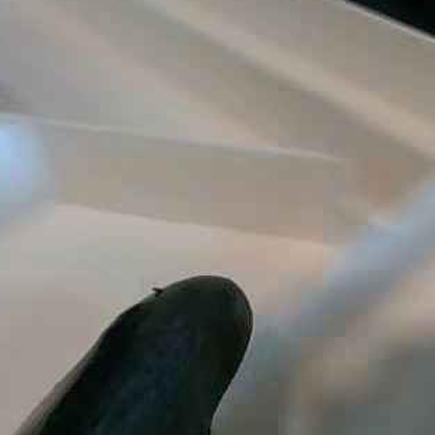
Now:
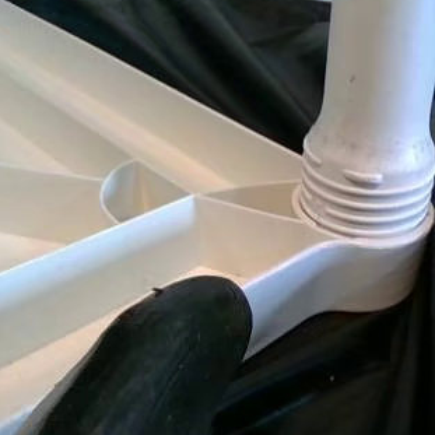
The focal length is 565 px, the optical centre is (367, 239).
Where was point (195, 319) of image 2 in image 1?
on the gripper
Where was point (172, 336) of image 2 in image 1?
on the gripper
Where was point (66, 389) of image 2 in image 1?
on the gripper
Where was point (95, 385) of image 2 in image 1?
on the gripper
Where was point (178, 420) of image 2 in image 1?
on the gripper
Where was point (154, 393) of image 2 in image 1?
on the gripper
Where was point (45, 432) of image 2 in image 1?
on the gripper
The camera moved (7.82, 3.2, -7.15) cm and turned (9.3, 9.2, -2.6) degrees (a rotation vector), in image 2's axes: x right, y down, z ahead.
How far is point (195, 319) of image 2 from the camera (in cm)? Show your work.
Same point in image 1: it moves with the camera, so can't triangulate
Depth by eye: about 8.0 cm
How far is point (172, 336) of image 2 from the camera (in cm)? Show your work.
Same point in image 1: it moves with the camera, so can't triangulate
Depth by eye: about 7.4 cm
